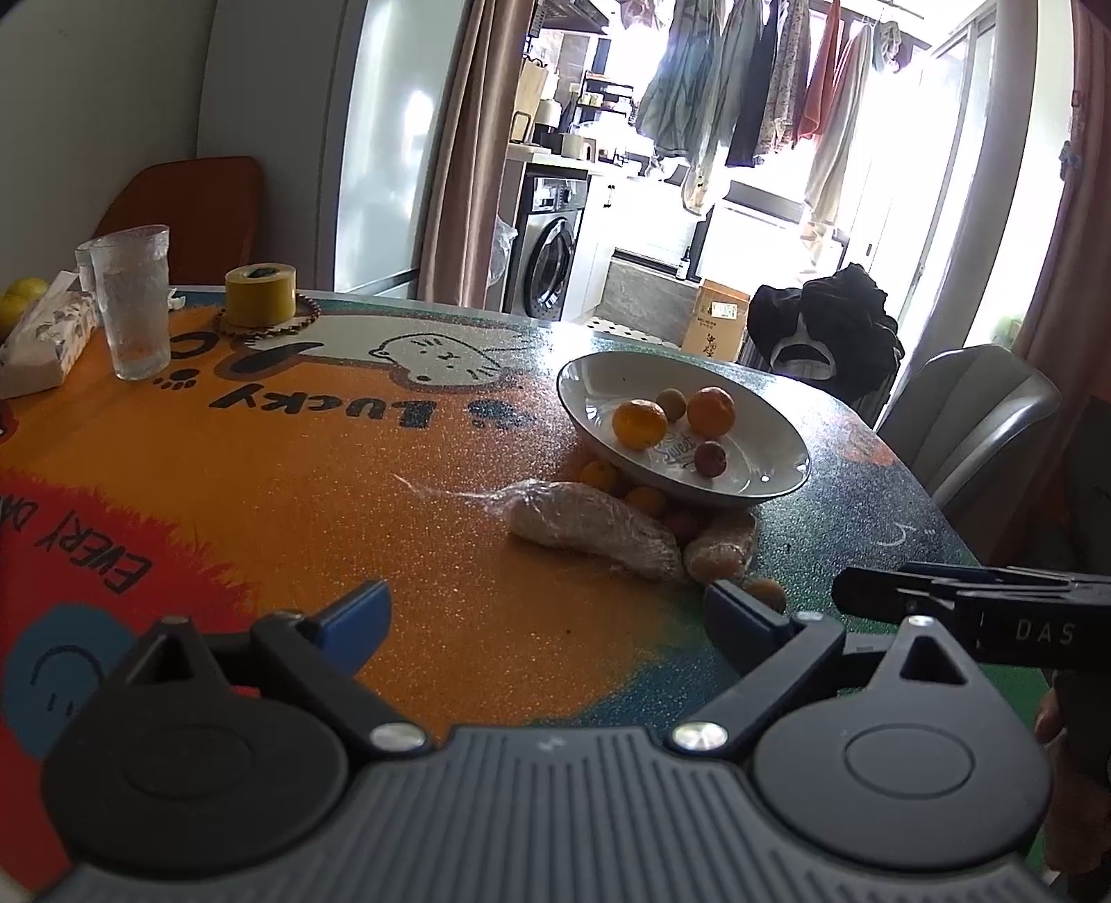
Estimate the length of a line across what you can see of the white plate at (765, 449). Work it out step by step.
Physical size ≈ 19.8 cm
Opposite edges: (557, 376), (804, 482)
Apparent size = sqrt((804 - 557)^2 + (482 - 376)^2) = 269 px
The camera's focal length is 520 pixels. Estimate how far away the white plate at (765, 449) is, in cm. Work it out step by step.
Distance from the camera = focal length * physical size / apparent size = 520 * 19.8 / 269 = 38.3 cm
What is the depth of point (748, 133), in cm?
165.7
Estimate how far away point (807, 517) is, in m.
0.364
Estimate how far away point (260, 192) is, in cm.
86.3
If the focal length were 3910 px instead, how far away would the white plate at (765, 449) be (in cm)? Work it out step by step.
Distance from the camera = focal length * physical size / apparent size = 3910 * 19.8 / 269 = 287.8 cm
